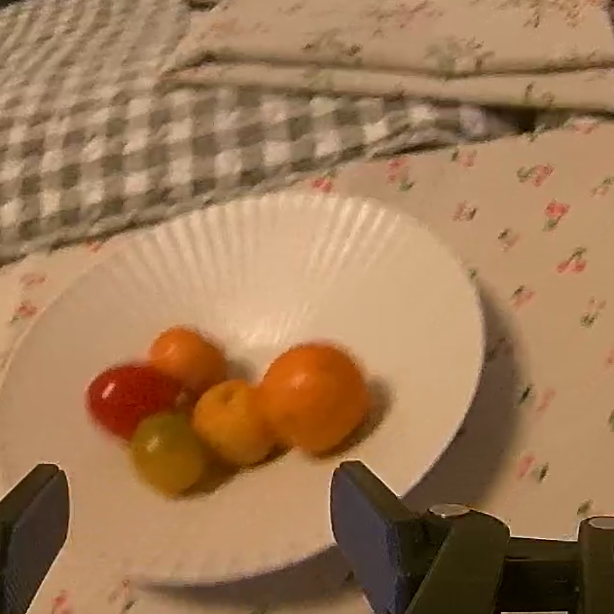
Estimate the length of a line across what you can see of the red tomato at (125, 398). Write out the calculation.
Physical size ≈ 3.5 cm
Endpoints: (93, 419), (163, 374)
Size in pixels = sqrt((163 - 93)^2 + (419 - 374)^2) = 83 px
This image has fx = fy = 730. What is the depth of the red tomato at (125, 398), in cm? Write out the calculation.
Distance = focal length * physical size / size in pixels = 730 * 3.5 / 83 = 30.8 cm
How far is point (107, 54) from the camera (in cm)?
58.2
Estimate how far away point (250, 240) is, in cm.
36.7
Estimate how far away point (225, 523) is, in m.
0.26
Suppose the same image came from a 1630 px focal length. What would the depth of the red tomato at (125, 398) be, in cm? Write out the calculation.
Distance = focal length * physical size / size in pixels = 1630 * 3.5 / 83 = 68.7 cm
